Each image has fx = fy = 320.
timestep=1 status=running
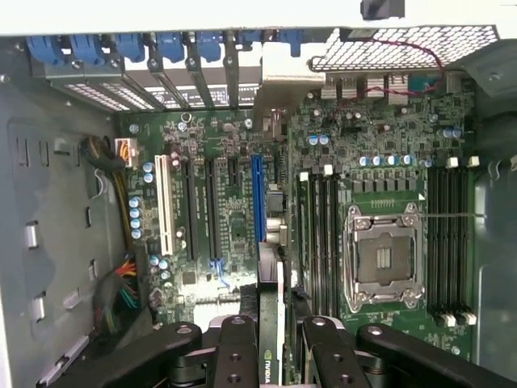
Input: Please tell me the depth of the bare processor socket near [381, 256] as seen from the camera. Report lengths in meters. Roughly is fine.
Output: I'd estimate 0.30 m.
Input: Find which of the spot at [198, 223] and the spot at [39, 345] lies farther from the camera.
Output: The farther one is the spot at [198, 223].
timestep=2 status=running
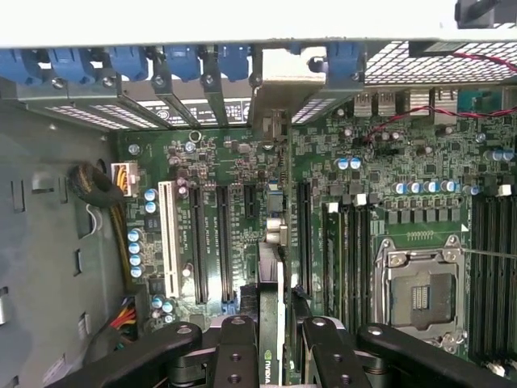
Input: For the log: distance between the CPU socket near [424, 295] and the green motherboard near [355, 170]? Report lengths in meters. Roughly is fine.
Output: Roughly 0.12 m.
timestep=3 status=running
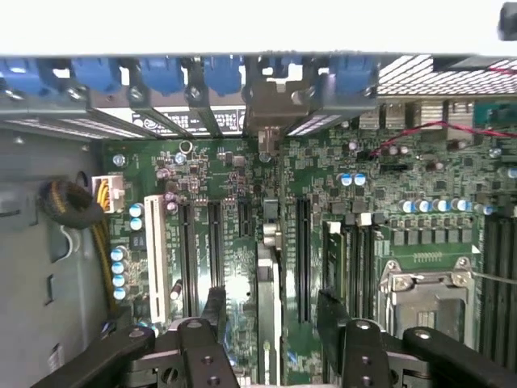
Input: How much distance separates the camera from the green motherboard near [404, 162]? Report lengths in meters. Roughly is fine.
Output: The camera is 0.23 m from the green motherboard near [404, 162].
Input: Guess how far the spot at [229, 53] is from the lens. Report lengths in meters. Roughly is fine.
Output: The depth is 0.07 m.
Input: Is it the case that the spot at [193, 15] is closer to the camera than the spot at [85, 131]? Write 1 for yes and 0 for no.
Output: 1
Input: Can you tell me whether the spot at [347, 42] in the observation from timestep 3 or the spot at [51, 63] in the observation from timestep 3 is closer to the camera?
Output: The spot at [347, 42] in the observation from timestep 3, it seems.
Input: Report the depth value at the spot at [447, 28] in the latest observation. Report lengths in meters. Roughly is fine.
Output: 0.07 m, roughly.
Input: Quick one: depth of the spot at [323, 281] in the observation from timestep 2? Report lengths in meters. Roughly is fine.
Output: Around 0.25 m.
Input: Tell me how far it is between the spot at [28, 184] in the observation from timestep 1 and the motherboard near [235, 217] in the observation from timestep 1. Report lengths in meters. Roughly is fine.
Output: Roughly 0.16 m.
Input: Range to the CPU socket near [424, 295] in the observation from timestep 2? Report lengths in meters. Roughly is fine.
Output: Around 0.26 m.
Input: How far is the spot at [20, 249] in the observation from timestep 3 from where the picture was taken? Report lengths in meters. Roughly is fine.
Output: About 0.14 m from the camera.
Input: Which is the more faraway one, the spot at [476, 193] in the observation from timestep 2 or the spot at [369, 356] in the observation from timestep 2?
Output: The spot at [476, 193] in the observation from timestep 2 is more distant.
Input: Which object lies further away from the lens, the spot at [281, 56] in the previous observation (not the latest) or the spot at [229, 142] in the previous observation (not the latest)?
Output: That would be the spot at [229, 142] in the previous observation (not the latest).
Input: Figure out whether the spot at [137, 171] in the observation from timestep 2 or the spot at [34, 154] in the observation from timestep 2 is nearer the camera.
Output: The spot at [34, 154] in the observation from timestep 2 is closer.
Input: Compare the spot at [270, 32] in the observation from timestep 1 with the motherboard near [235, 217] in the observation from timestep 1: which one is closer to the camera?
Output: It looks like the spot at [270, 32] in the observation from timestep 1 is nearer.
